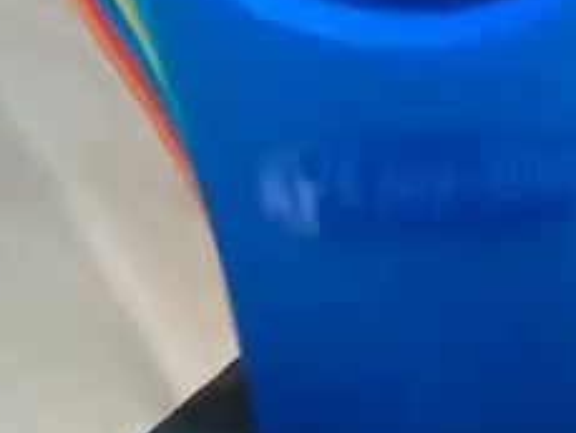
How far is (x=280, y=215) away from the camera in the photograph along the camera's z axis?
0.235 ft

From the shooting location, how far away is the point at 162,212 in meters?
0.17

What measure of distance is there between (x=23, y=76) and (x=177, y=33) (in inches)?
4.22

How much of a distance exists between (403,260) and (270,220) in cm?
1.2

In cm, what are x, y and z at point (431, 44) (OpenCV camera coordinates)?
(1.2, -1.4, 6.7)

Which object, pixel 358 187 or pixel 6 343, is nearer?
pixel 358 187

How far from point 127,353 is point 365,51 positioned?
0.398 ft

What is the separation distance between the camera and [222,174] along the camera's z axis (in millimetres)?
72

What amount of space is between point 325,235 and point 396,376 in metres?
0.01

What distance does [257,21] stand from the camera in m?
0.07

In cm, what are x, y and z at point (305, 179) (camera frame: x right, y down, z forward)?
(0.2, -0.3, 7.1)

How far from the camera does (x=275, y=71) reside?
2.72 inches

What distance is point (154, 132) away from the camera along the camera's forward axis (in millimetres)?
165

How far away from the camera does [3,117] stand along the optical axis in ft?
0.55

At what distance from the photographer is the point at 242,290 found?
0.07 metres

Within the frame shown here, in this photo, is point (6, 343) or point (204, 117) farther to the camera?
point (6, 343)

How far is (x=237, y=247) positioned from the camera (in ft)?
0.24

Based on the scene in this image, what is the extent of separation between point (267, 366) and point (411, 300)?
1.4cm

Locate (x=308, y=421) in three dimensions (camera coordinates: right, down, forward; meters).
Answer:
(0.002, 0.019, 0.076)
